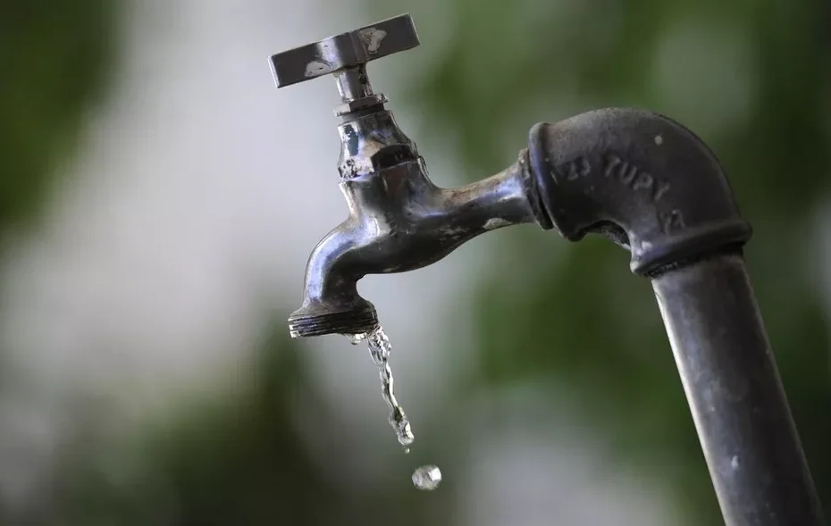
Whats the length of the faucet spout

Around 0.081 meters.

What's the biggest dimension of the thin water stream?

Around 0.056 meters.

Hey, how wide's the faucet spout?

Around 0.031 meters.

